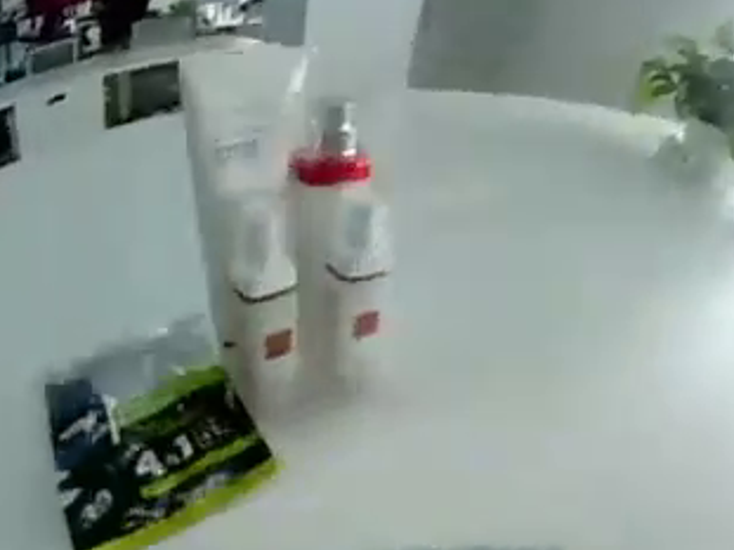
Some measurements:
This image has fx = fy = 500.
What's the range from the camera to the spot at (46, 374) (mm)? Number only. 292
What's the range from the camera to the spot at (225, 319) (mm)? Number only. 267
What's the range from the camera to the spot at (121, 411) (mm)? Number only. 261
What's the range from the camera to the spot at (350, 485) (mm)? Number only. 227
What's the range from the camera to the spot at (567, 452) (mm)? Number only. 243
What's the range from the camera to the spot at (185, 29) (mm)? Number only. 2818
